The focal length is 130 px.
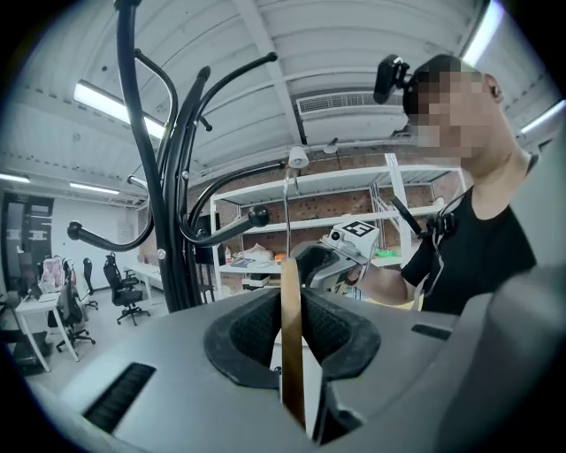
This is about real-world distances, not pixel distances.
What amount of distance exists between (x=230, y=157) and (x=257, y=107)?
1.269 meters

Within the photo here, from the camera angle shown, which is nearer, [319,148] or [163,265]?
[163,265]

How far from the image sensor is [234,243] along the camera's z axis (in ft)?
6.939

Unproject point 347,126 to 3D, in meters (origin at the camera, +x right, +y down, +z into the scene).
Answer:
(0.788, -1.228, 1.357)

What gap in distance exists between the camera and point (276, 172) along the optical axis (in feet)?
6.671

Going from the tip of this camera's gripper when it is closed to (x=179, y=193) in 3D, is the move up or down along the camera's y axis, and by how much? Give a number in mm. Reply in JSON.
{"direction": "up", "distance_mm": 94}

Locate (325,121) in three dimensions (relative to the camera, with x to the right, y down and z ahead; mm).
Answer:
(479, -1212, 1297)

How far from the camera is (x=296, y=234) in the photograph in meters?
1.905

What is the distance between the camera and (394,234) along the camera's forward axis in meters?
1.497

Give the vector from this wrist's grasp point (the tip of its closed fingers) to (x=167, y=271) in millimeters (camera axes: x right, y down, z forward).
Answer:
(-145, 1, 13)

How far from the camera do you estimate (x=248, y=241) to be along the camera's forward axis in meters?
2.088

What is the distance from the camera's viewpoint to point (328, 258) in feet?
0.762

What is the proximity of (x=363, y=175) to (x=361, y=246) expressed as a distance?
1.294m

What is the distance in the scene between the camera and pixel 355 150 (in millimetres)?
1706

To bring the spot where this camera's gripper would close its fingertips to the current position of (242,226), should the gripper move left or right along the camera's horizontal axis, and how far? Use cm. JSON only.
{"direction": "left", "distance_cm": 4.8}

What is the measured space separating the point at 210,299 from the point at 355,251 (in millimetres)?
2729

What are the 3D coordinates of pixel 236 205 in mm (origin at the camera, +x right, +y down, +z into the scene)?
(-773, -317, 2098)

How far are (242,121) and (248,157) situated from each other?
2.080 feet

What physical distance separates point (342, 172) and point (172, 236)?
1.333 m

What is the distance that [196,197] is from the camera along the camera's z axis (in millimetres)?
2475

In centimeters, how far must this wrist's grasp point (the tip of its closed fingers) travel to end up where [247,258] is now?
156.3

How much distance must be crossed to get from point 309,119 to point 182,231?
70.25 inches

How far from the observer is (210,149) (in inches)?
79.52

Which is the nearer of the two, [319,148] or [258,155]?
[319,148]

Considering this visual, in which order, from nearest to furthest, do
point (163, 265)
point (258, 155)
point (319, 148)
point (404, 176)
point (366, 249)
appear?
point (163, 265), point (366, 249), point (404, 176), point (319, 148), point (258, 155)

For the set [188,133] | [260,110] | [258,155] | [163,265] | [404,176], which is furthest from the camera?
[258,155]

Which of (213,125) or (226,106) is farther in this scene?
(213,125)
